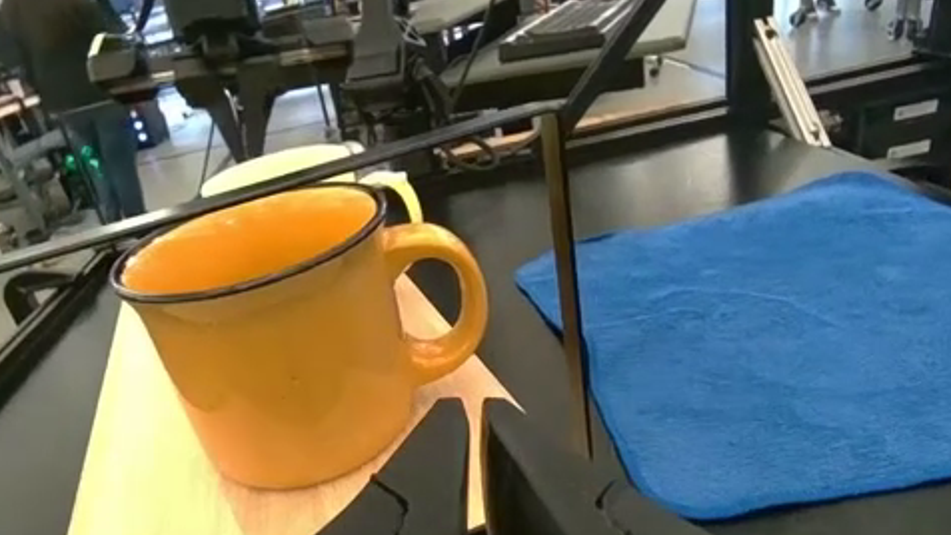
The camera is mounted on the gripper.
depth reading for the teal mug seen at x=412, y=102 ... not in this picture
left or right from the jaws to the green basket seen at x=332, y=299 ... not in frame
blue cloth pixel ... x=790, y=324
